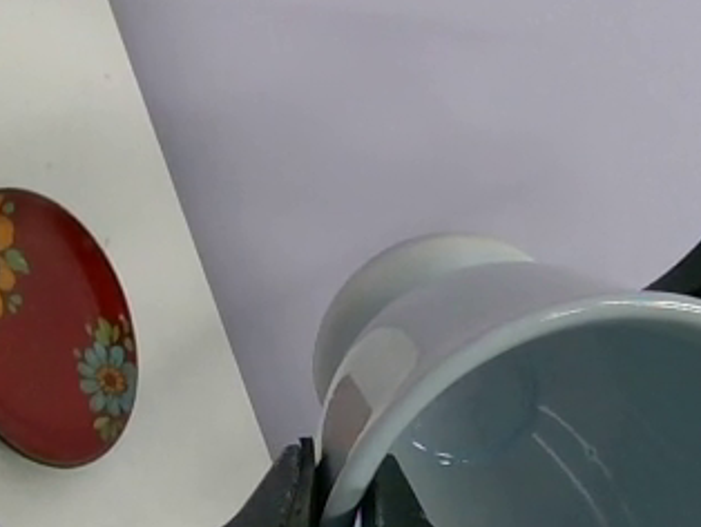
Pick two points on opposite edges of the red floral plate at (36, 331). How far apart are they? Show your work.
Real size: about 15.7 cm
Edges: (7, 190), (62, 466)
Size in pixels = sqrt((62 - 7)^2 + (466 - 190)^2) = 281 px
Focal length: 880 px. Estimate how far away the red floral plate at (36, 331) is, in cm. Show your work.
Depth = focal length * real size / size in pixels = 880 * 15.7 / 281 = 49.2 cm
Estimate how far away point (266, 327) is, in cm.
76.6
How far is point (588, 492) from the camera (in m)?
0.183
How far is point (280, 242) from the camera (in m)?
0.738
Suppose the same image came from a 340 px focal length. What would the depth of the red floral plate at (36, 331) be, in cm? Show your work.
Depth = focal length * real size / size in pixels = 340 * 15.7 / 281 = 19.0 cm
